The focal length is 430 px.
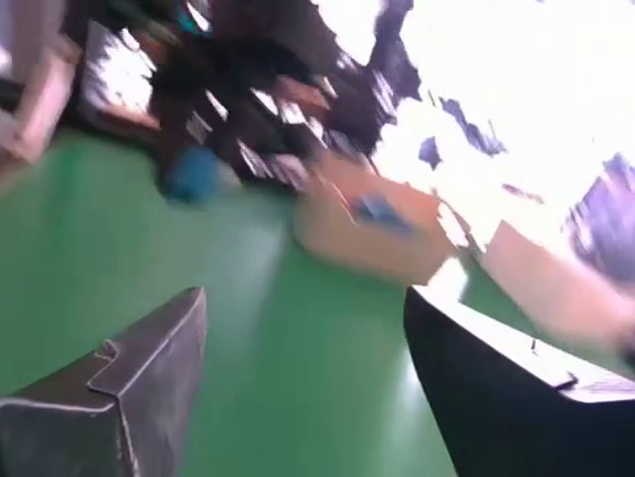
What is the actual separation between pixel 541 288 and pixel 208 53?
0.45m

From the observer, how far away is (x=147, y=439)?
0.214 ft

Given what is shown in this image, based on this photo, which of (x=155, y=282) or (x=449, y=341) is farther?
(x=155, y=282)

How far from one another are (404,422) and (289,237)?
0.23m

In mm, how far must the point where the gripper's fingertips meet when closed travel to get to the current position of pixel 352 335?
263

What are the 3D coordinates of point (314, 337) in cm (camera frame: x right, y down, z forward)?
(-0.3, 7.8, 34.1)

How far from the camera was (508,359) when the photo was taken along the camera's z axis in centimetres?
7.3

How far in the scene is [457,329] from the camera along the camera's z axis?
8.7cm

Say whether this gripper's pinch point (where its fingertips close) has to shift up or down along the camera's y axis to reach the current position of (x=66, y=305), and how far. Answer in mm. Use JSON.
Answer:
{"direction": "down", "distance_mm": 25}

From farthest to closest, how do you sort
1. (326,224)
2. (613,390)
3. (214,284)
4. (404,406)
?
(326,224), (214,284), (404,406), (613,390)

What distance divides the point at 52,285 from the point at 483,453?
0.29 meters

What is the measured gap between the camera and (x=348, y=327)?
0.37m

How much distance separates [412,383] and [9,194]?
0.37 meters

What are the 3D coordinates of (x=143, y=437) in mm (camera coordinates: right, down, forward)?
(-27, 31, 63)

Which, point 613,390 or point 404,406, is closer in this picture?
point 613,390

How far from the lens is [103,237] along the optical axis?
34.1cm

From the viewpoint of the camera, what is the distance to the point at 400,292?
18.08 inches

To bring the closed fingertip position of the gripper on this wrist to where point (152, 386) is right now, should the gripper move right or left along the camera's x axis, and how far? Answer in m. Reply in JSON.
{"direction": "left", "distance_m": 0.026}

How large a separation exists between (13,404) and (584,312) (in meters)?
0.60

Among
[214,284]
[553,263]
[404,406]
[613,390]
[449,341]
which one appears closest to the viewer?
[613,390]

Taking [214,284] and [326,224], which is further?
[326,224]

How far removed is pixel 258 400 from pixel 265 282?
0.13 metres

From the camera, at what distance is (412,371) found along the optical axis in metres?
0.35

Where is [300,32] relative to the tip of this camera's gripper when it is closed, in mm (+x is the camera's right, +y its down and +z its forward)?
(-11, -149, 162)

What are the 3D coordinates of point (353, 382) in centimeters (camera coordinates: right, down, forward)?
(2.6, 10.4, 31.5)

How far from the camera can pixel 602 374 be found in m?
0.07

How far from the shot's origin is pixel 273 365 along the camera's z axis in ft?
0.98
